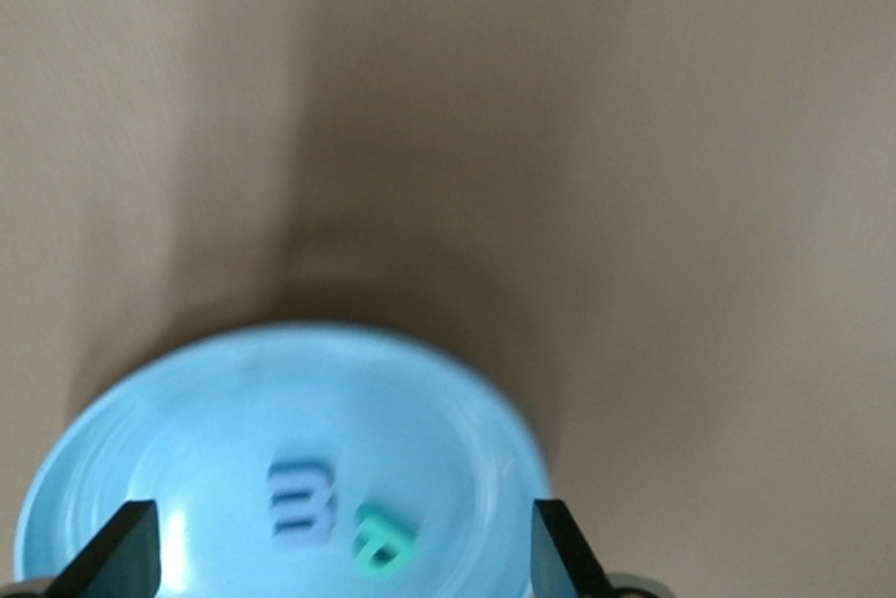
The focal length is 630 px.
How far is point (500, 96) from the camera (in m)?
0.215
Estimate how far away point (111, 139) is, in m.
0.201
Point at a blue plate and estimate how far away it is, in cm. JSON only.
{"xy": [344, 483], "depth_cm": 25.1}
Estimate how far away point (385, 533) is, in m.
0.259
